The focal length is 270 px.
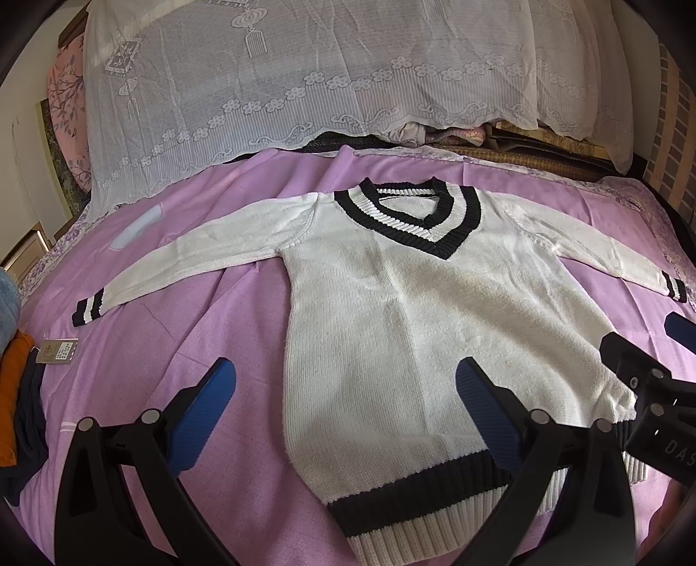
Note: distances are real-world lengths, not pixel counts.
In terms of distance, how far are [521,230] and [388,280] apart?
0.703 ft

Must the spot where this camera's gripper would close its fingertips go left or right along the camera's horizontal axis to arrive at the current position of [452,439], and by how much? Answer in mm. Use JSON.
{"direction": "right", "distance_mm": 65}

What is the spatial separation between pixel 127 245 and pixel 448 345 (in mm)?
537

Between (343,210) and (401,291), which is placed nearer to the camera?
(401,291)

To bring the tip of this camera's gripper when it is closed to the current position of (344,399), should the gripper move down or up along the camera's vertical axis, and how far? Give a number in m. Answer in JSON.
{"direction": "down", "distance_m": 0.040}

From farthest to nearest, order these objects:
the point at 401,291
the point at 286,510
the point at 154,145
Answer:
the point at 154,145
the point at 401,291
the point at 286,510

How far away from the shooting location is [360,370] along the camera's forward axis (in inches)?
7.26

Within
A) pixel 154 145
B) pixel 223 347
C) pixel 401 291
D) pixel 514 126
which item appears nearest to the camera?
pixel 223 347

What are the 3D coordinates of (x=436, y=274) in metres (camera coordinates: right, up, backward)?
(0.084, 0.011, -0.237)

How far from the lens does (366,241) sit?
0.30 meters

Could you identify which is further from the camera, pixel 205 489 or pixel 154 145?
pixel 154 145

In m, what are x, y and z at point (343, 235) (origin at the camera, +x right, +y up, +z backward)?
(-0.002, 0.060, -0.315)

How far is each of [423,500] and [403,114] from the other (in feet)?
2.29

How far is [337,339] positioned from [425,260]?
0.377 ft

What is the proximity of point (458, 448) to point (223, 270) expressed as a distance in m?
0.28

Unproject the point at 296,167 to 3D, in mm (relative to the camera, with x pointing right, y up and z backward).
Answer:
(-99, 239, -498)

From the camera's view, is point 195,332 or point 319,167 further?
point 319,167

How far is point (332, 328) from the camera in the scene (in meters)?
0.22

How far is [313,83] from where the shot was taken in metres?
0.52

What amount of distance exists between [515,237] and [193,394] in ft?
1.16

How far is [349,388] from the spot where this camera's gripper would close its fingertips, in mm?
56

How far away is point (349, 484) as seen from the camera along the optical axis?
4.78 inches

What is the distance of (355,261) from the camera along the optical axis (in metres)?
0.28

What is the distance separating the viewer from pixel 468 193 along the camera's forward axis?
0.38m

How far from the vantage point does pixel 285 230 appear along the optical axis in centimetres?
33.6

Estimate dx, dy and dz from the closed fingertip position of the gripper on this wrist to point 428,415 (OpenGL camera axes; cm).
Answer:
(5.3, -4.8, -2.2)

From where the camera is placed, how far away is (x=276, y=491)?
129mm
